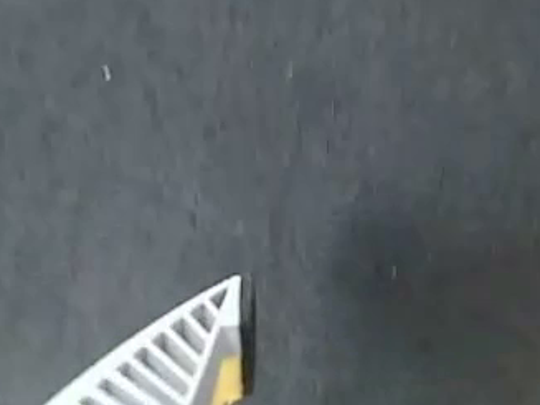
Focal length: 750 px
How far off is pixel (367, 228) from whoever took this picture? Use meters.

About 0.159 m.

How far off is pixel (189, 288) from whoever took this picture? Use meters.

About 0.163 m.

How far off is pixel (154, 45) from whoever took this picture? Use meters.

About 0.164 m.

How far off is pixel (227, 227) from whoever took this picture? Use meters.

About 0.162 m.

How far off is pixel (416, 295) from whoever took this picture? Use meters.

About 0.158 m.

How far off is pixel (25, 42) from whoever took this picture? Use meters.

About 0.167 m.

